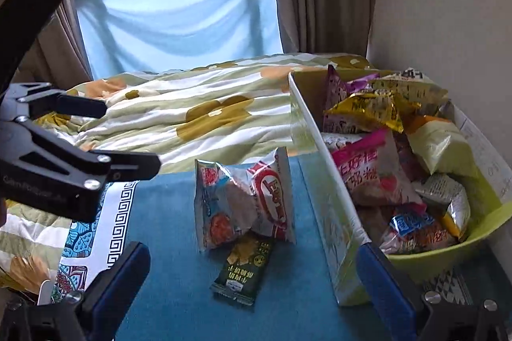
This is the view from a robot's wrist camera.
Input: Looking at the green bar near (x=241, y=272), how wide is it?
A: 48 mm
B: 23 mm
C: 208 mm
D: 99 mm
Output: A
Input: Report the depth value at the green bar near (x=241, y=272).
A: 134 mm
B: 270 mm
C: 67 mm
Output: B
